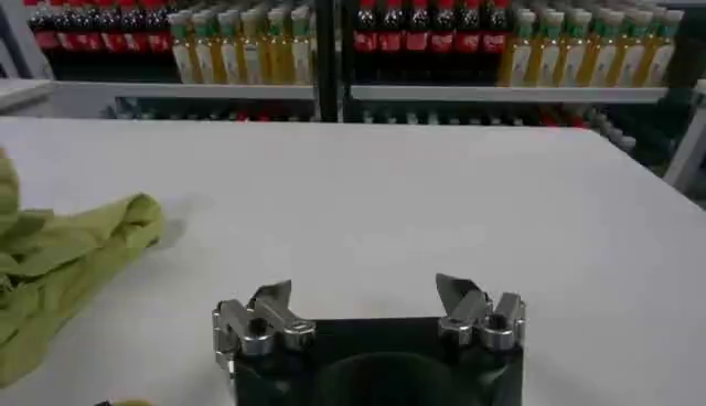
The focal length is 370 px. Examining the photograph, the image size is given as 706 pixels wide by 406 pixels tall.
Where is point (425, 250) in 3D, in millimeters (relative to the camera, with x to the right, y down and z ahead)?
(63, 38, 341)

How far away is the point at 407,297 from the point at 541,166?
1.037ft

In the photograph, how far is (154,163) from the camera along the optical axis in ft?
1.634

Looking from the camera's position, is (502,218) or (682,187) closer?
(502,218)

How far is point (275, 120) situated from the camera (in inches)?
48.36

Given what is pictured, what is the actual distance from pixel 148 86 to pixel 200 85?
0.528 ft

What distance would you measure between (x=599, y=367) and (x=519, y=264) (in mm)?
104

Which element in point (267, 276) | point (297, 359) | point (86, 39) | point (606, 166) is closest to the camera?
point (297, 359)

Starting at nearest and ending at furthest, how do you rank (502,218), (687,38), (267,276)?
(267,276) → (502,218) → (687,38)

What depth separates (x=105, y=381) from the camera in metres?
0.230

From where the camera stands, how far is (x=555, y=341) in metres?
0.256

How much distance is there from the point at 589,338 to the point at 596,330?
0.011 meters

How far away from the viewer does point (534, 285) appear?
11.91 inches

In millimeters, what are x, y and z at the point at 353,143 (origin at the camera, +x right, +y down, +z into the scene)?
(-6, -100, 554)

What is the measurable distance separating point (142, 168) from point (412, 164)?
360 millimetres

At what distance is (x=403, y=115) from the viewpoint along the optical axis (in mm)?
1272

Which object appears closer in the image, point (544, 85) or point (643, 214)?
point (643, 214)

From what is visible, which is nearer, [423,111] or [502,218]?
[502,218]

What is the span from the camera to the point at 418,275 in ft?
1.027

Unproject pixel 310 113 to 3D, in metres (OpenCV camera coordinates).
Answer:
(-0.167, -0.345, 1.302)

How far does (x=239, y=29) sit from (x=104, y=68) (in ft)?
1.524

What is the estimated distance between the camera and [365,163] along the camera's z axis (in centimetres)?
49.5

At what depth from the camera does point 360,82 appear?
1.074 meters
